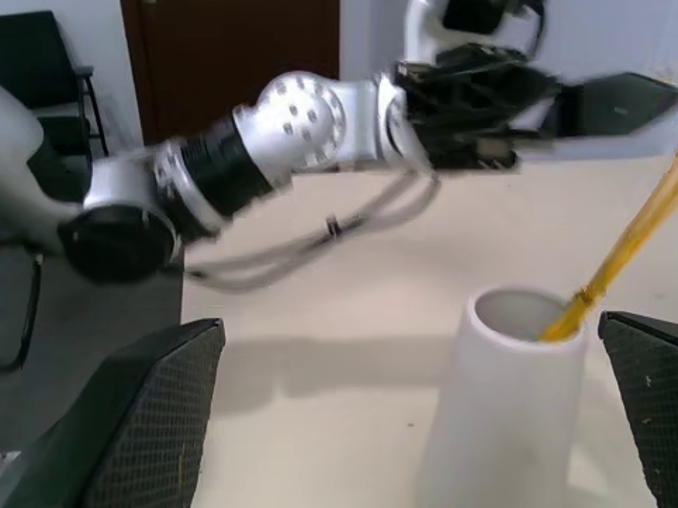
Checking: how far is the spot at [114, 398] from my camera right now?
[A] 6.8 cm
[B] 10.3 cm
A
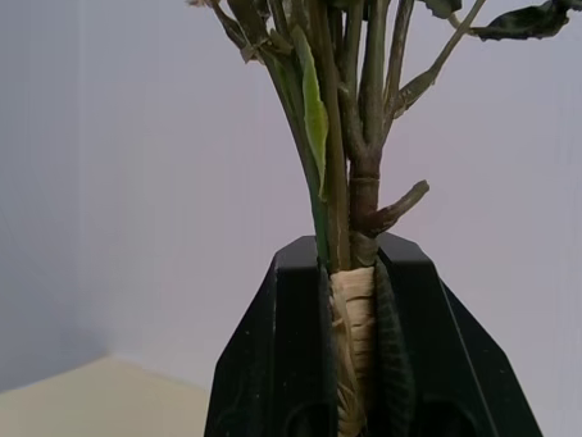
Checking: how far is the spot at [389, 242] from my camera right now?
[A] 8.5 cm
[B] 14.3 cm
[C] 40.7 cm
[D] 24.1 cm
A
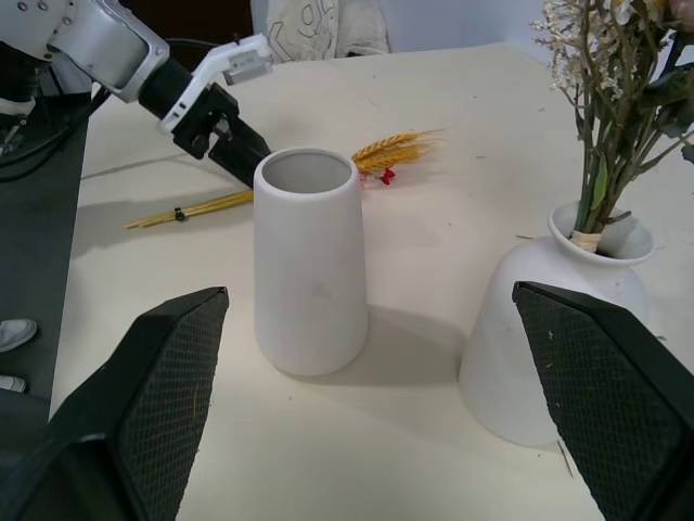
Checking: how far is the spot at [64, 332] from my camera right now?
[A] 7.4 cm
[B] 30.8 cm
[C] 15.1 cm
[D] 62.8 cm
B
